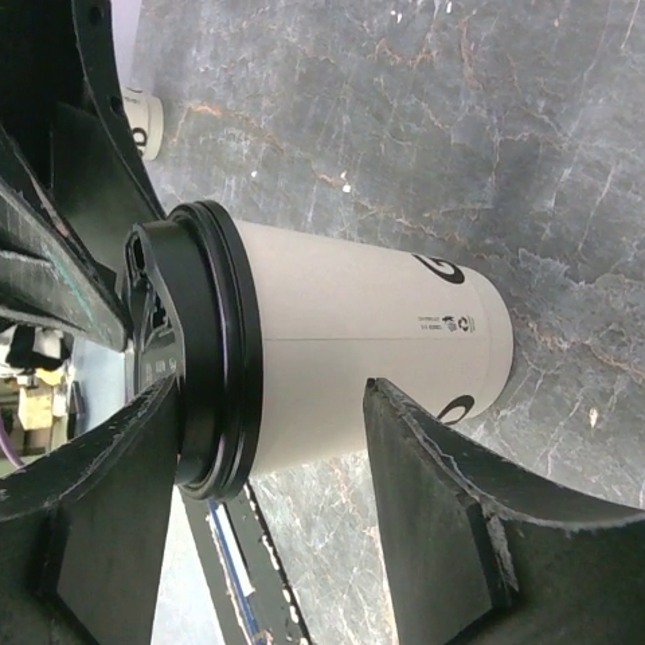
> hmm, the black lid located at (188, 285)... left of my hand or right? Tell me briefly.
Left!
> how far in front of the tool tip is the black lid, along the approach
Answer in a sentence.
I'd say 17 mm.
